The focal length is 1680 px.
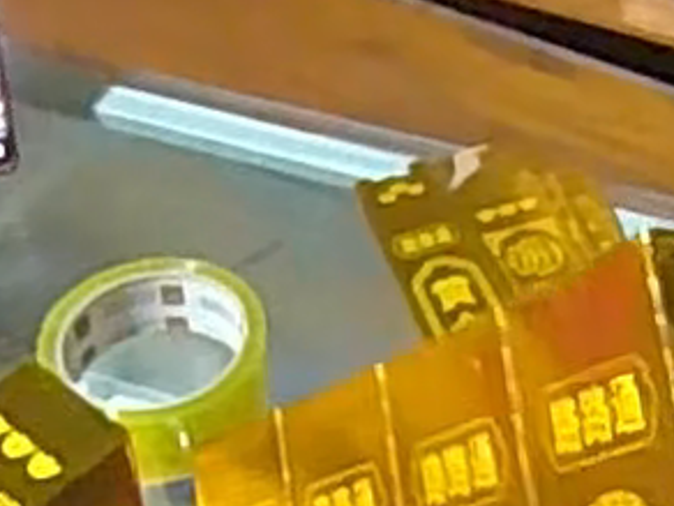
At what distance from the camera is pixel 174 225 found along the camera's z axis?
1.189m

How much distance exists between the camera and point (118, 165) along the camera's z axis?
1183 mm

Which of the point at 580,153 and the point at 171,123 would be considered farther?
the point at 580,153

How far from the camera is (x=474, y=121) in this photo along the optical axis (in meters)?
1.693

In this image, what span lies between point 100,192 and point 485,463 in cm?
89.3

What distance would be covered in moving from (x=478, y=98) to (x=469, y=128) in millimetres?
35

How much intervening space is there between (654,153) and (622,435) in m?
1.357

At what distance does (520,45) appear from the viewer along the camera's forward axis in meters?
1.661

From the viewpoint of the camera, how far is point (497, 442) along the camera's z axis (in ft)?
1.019

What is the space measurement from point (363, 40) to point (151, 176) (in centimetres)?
58.2

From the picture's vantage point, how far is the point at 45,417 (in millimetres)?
453

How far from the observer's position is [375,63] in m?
1.722

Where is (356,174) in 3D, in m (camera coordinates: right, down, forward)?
(0.010, -0.038, 0.810)

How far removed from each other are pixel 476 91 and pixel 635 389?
4.655 ft

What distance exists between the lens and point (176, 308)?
740 millimetres

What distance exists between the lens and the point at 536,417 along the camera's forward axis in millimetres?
301

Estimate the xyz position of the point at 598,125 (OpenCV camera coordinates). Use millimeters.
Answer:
(258, -125, 1633)

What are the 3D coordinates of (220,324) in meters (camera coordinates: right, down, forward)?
(-0.050, 0.031, 0.731)

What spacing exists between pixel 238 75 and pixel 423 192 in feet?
3.351
